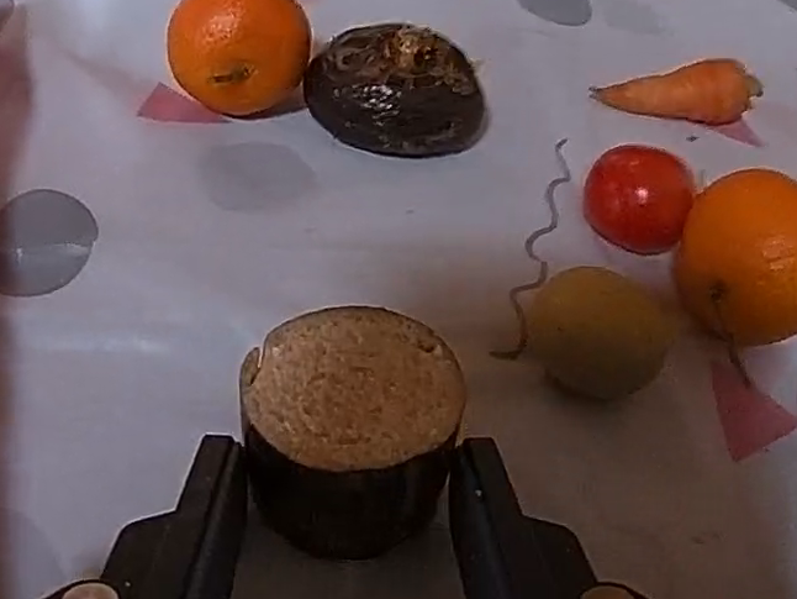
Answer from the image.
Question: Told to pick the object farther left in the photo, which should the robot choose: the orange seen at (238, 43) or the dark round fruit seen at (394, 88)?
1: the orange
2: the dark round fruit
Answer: 1

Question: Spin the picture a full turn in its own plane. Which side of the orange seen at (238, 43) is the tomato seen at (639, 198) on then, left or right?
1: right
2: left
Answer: 1

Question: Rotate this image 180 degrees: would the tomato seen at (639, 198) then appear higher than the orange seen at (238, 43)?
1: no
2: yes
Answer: 2

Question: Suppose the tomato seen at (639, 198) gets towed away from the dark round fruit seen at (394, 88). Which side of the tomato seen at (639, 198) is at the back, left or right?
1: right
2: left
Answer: 2

